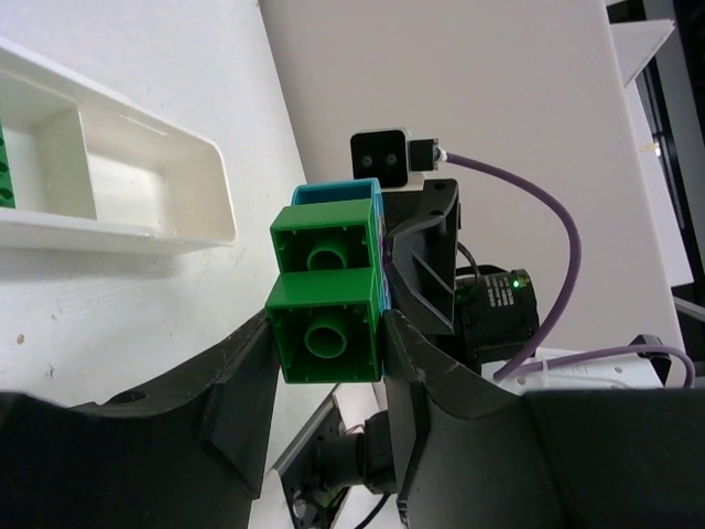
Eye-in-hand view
If the robot kept only the left half of the image, would the part of the white tray at (111, 179) still be visible?
Answer:
yes
One statement says the white tray at (111, 179) is right of the image centre; another says it is left. Which should be rejected, the first or the second?
Answer:
the first
